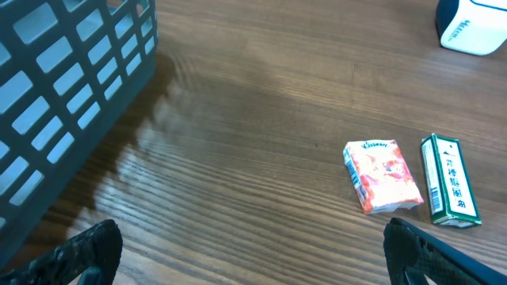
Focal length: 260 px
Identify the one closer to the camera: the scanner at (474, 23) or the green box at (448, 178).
Of the scanner at (474, 23) and the green box at (448, 178), nearest the camera position is the green box.
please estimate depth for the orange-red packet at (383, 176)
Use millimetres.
Relative to the camera, the orange-red packet at (383, 176) sits at a depth of 246 mm.
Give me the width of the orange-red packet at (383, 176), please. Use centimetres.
From the image, the width of the orange-red packet at (383, 176) is estimated at 5.4 cm.
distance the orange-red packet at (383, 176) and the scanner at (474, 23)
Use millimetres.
In the real scene, the orange-red packet at (383, 176) and the scanner at (474, 23) are separated by 322 mm, point to point.
